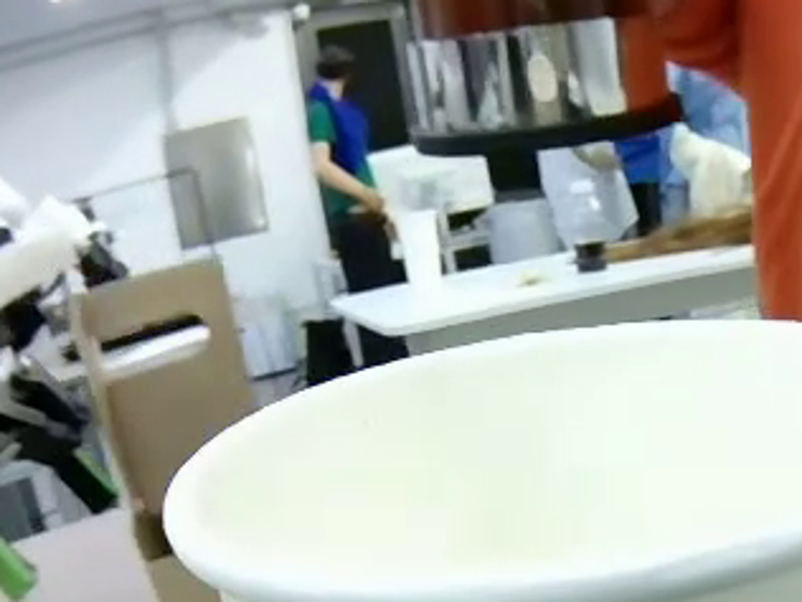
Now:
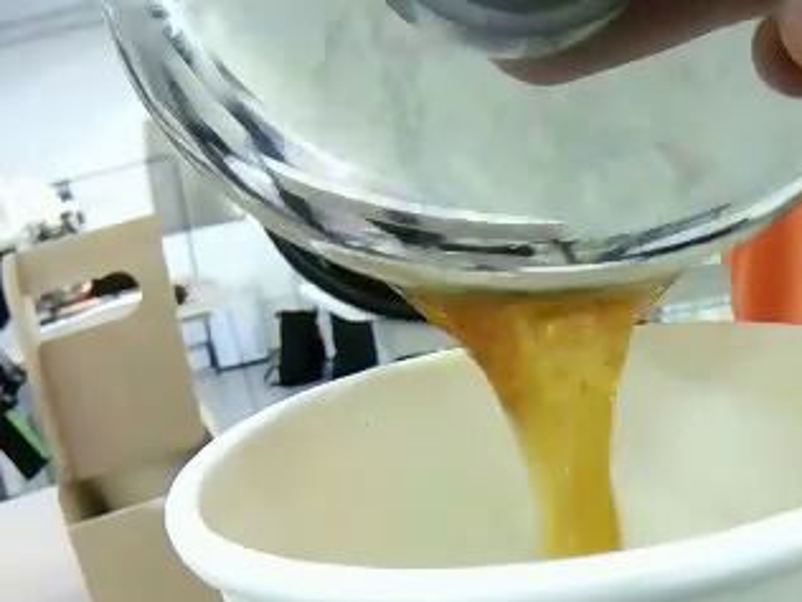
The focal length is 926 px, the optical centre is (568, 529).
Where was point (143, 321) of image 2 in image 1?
[210, 360]
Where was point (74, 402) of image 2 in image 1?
[141, 440]
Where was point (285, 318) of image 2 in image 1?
[311, 328]
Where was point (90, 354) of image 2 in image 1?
[155, 392]
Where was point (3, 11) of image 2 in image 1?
[17, 31]
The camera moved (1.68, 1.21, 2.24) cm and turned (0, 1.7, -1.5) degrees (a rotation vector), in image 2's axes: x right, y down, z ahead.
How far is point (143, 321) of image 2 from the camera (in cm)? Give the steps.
In image 1: (210, 360)
Lens distortion: too large to triangulate
Estimated depth ≈ 46.7 cm
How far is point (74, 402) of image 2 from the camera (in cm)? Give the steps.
In image 1: (141, 440)
Lens distortion: too large to triangulate
Estimated depth ≈ 46.4 cm
